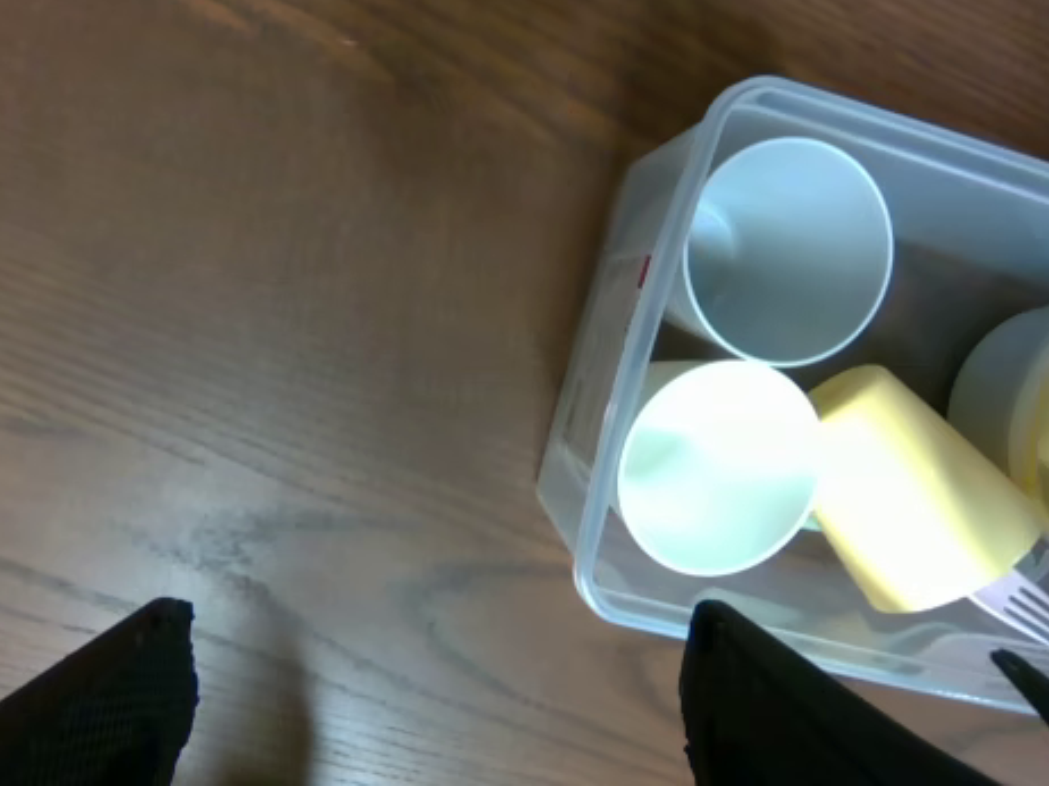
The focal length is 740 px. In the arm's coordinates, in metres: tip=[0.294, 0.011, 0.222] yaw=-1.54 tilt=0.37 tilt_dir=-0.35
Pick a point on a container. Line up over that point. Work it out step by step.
Container: pixel (1020, 232)
Going straight down, the gripper lands at: (354, 393)
Gap right in the image ≈ 0.279 m
Gap up in the image ≈ 0.072 m
Image right, in the arm's axes = (cos(yaw), sin(yaw)) = (cos(-1.54), sin(-1.54)) = (0.031, -1.000)
Image up, in the arm's axes = (-sin(yaw), cos(yaw)) = (1.000, 0.031)
Move = gap right · image right + gap up · image up = 0.279 · (0.031, -1.000) + 0.072 · (1.000, 0.031) = (0.081, -0.277) m
New position = tip + move = (0.294, 0.011) + (0.081, -0.277) = (0.375, -0.266) m
Distance to move = √(0.081² + (-0.277)²) = 0.289 m
Lined up already (within 0.02 m)? 0.289 ≥ 0.02, so no
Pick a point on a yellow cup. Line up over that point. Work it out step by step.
Yellow cup: pixel (925, 514)
Going straight down, the gripper lands at: (354, 393)
Gap right in the image ≈ 0.213 m
Gap up in the image ≈ -0.038 m
Image right, in the arm's axes = (cos(yaw), sin(yaw)) = (cos(-1.54), sin(-1.54)) = (0.031, -1.000)
Image up, in the arm's axes = (-sin(yaw), cos(yaw)) = (1.000, 0.031)
Move = gap right · image right + gap up · image up = 0.213 · (0.031, -1.000) + (-0.038) · (1.000, 0.031) = (-0.031, -0.214) m
New position = tip + move = (0.294, 0.011) + (-0.031, -0.214) = (0.263, -0.203) m
Distance to move = √((-0.031)² + (-0.214)²) = 0.216 m
Lined up already (within 0.02 m)? 0.216 ≥ 0.02, so no
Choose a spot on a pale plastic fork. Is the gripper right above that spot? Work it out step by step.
Pale plastic fork: pixel (1041, 612)
Going straight down, the gripper lands at: (354, 393)
Gap right in the image ≈ 0.322 m
Gap up in the image ≈ -0.104 m
Image right, in the arm's axes = (cos(yaw), sin(yaw)) = (cos(-1.54), sin(-1.54)) = (0.031, -1.000)
Image up, in the arm's axes = (-sin(yaw), cos(yaw)) = (1.000, 0.031)
Move = gap right · image right + gap up · image up = 0.322 · (0.031, -1.000) + (-0.104) · (1.000, 0.031) = (-0.094, -0.325) m
New position = tip + move = (0.294, 0.011) + (-0.094, -0.325) = (0.200, -0.314) m
Distance to move = √((-0.094)² + (-0.325)²) = 0.338 m
Lined up (within 0.02 m)? 0.338 ≥ 0.02, so no
